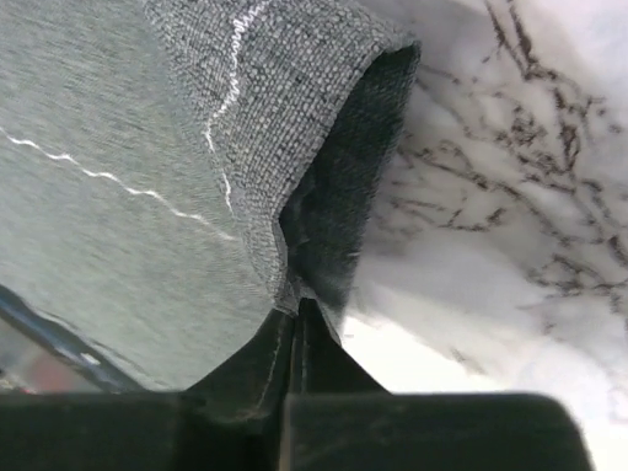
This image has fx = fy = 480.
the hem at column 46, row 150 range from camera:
21.2 cm.
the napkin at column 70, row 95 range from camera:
17.4 cm.
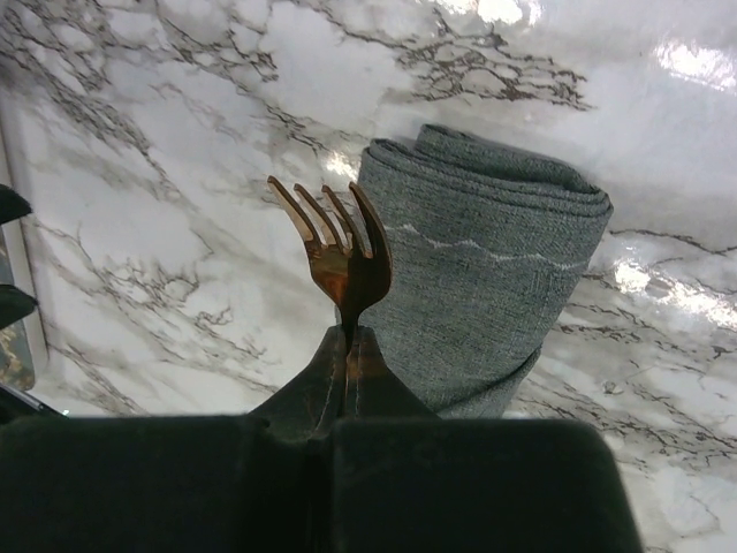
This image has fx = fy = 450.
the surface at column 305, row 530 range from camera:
6.0 cm.
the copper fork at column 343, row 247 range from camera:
12.7 cm.
